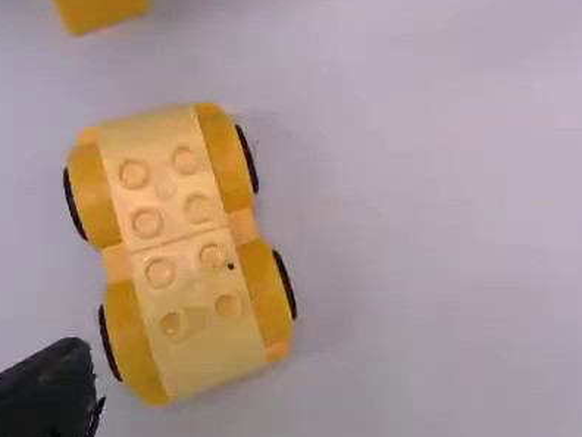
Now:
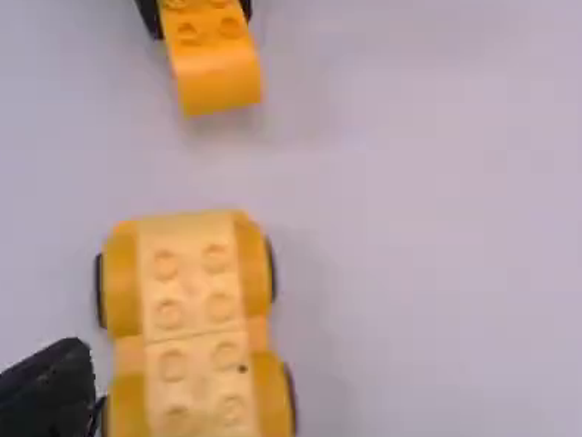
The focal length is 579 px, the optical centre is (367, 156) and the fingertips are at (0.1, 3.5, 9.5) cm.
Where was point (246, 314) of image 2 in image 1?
[226, 211]
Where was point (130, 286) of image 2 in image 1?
[102, 197]
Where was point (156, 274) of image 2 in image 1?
[127, 184]
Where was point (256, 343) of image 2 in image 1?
[241, 237]
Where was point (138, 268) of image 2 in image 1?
[107, 181]
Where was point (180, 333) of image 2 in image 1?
[161, 239]
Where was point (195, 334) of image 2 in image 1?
[178, 239]
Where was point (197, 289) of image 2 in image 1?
[172, 193]
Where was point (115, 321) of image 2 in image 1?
[94, 233]
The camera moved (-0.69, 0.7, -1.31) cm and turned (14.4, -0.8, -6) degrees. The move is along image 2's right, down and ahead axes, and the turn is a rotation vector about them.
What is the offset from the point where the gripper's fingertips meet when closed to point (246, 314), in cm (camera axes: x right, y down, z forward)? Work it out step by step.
Same point in image 1: (226, 211)
Lens distortion: small
Corrected for the turn = (226, 211) rotated by (-14.4, 0.8, 6) degrees = (214, 348)
Disparity in y = 348 - 314 = 34 px
Pixels from centre = 348 - 156 = 192 px
Depth = (focal length * move down - pixels from centre * move ahead) / disparity = (579 * 0.7 - 192 * (-1.31)) / 34 = (405.3 - (-251.52)) / 34 = 656.82 / 34 = 19.3 cm
Right of the camera = (x - centre x) * depth / focal length = (246 - 367) * 19.3 / 579 = -4.0 cm
Down from the camera = (y - centre y) * depth / focal length = (314 - 156) * 19.3 / 579 = 5.3 cm
From the fingertips = (right, down, depth) - fingertips = (-4.0, 5.3, 19.3) - (0.1, 3.5, 9.5) = (-4.1, 1.8, 9.8) cm
Between the fingers? no
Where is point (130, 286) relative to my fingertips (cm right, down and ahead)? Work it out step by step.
Same point in image 1: (102, 197)
Lens distortion: small
Corrected for the turn = (102, 197) rotated by (-14.4, 0.8, 6) degrees = (89, 319)
Disparity in x = 89 - 130 = -41 px
Pixels from centre = 89 - 367 = -278 px
Depth = (focal length * move right - pixels from centre * move ahead) / disparity = (579 * (-0.69) - (-278) * (-1.31)) / (-41) = (-399.51 - 364.18) / (-41) = -763.69 / (-41) = 18.6 cm
Right of the camera = (x - centre x) * depth / focal length = (130 - 367) * 18.6 / 579 = -7.6 cm
Down from the camera = (y - centre y) * depth / focal length = (286 - 156) * 18.6 / 579 = 4.2 cm
From the fingertips = (right, down, depth) - fingertips = (-7.6, 4.2, 18.6) - (0.1, 3.5, 9.5) = (-7.7, 0.7, 9.1) cm
Between the fingers? no
